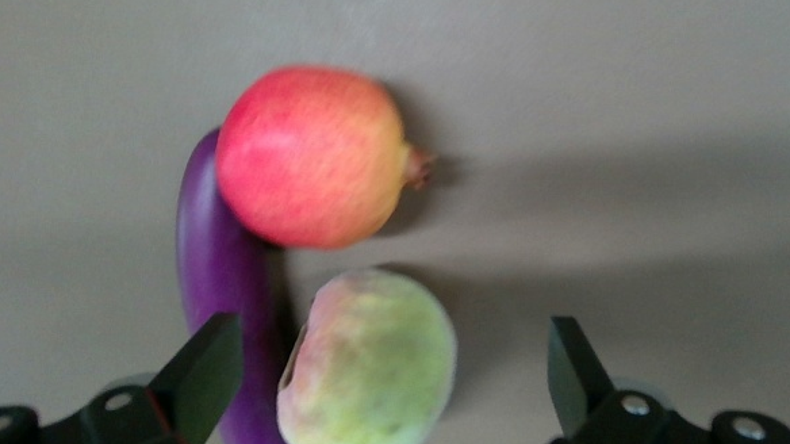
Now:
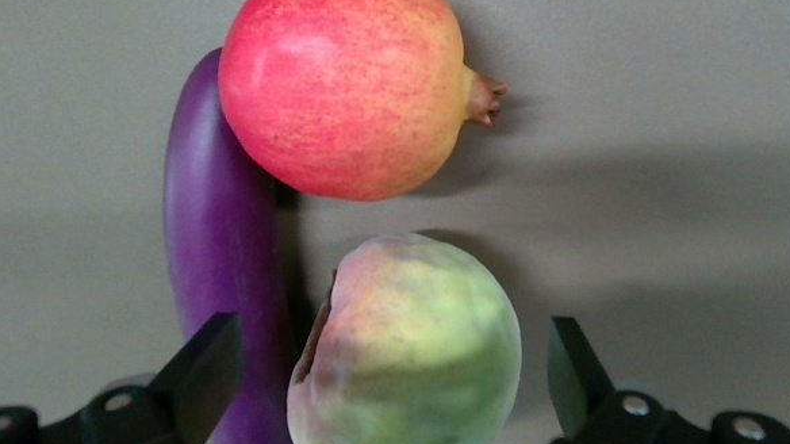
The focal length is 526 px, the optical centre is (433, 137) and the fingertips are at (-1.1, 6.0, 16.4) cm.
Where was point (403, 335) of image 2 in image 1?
[358, 350]
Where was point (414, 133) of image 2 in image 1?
[360, 203]
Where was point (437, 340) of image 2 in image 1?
[383, 353]
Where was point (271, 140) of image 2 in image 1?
[256, 211]
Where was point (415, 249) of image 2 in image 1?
[370, 284]
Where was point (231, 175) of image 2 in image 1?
[228, 231]
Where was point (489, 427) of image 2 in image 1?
[424, 416]
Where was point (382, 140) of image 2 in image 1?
[335, 210]
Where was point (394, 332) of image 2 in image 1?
[351, 348]
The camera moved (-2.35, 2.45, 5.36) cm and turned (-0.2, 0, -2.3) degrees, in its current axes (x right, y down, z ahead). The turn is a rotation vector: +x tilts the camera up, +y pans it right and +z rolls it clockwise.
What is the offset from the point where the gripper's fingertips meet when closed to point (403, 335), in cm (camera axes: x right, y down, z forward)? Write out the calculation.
Match in image 1: (358, 350)
Lens distortion: small
Corrected for the turn = (358, 350) rotated by (0.2, 0, 2.3) degrees = (350, 345)
Shift in x = 350 - 403 = -53 px
Pixels from centre = 350 - 433 = -83 px
Depth = (focal length × move right - pixels from centre × move ahead) / shift = (526 × (-2.35) - (-83) × 5.36) / (-53) = (-1236.1 - (-444.88)) / (-53) = -791.22 / (-53) = 14.9 cm
Right of the camera = (x - centre x) × depth / focal length = (403 - 433) × 14.9 / 526 = -0.8 cm
Down from the camera = (y - centre y) × depth / focal length = (335 - 137) × 14.9 / 526 = 5.6 cm
Offset = (right, down, depth) - fingertips = (-0.8, 5.6, 14.9) - (-1.1, 6.0, 16.4) = (0.3, -0.4, -1.5) cm
Is that point where the fingertips would close? yes
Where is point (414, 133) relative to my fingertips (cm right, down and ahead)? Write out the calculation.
Match in image 1: (360, 203)
Lens distortion: small
Corrected for the turn = (360, 203) rotated by (0.2, 0, 2.3) degrees = (357, 198)
Shift in y = 198 - 133 = 65 px
Pixels from centre = 198 - 137 = 61 px
Depth = (focal length × move down - pixels from centre × move ahead) / shift = (526 × 2.45 - 61 × 5.36) / 65 = (1288.7 - 326.96) / 65 = 961.74 / 65 = 14.8 cm
Right of the camera = (x - centre x) × depth / focal length = (414 - 433) × 14.8 / 526 = -0.5 cm
Down from the camera = (y - centre y) × depth / focal length = (133 - 137) × 14.8 / 526 = -0.1 cm
Offset = (right, down, depth) - fingertips = (-0.5, -0.1, 14.8) - (-1.1, 6.0, 16.4) = (0.6, -6.1, -1.6) cm
Is that point where the fingertips would close? no
